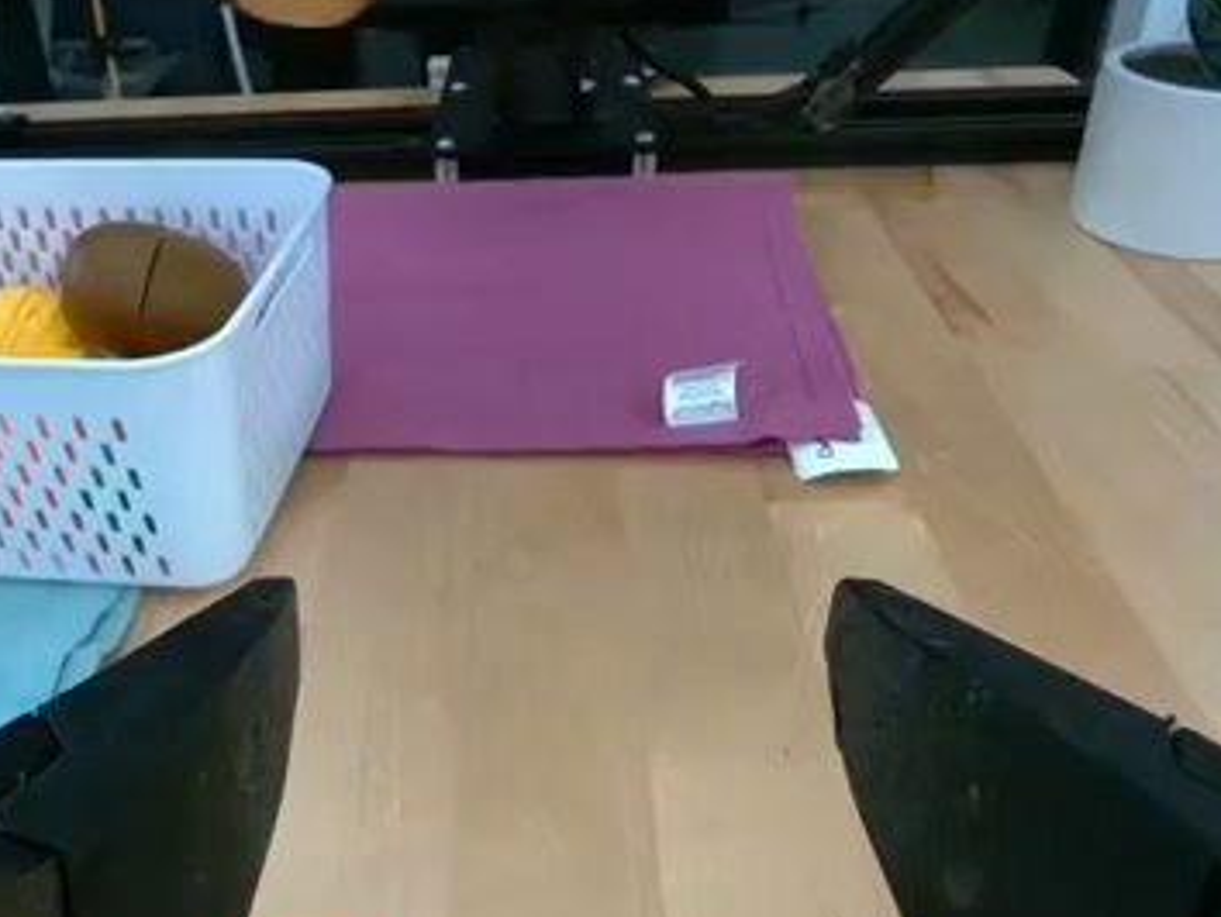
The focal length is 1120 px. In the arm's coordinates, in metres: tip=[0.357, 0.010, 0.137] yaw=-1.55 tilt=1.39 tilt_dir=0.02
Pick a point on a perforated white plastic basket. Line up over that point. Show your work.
Perforated white plastic basket: at (18, 467)
Spot straight below the gripper: below the image
Error right in the image ~ -0.138 m
Error up in the image ~ 0.177 m
Image right, in the arm's axes = (cos(yaw), sin(yaw)) = (cos(-1.55), sin(-1.55)) = (0.021, -1.000)
Image up, in the arm's axes = (-sin(yaw), cos(yaw)) = (1.000, 0.021)
Move = error right * image right + error up * image up = -0.138 * (0.021, -1.000) + 0.177 * (1.000, 0.021) = (0.174, 0.142) m
Goal = tip + move = (0.357, 0.010) + (0.174, 0.142) = (0.531, 0.152) m
Length of the move = sqrt(0.174**2 + 0.142**2) = 0.225 m
Already lined up (within 0.02 m)? 0.225 >= 0.02, so no
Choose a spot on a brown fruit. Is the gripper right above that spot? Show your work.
Brown fruit: at (156, 284)
Spot straight below the gripper: below the image
Error right in the image ~ -0.118 m
Error up in the image ~ 0.268 m
Image right, in the arm's axes = (cos(yaw), sin(yaw)) = (cos(-1.55), sin(-1.55)) = (0.021, -1.000)
Image up, in the arm's axes = (-sin(yaw), cos(yaw)) = (1.000, 0.021)
Move = error right * image right + error up * image up = -0.118 * (0.021, -1.000) + 0.268 * (1.000, 0.021) = (0.266, 0.124) m
Goal = tip + move = (0.357, 0.010) + (0.266, 0.124) = (0.623, 0.134) m
Length of the move = sqrt(0.266**2 + 0.124**2) = 0.293 m
Lined up (within 0.02 m)? 0.293 >= 0.02, so no
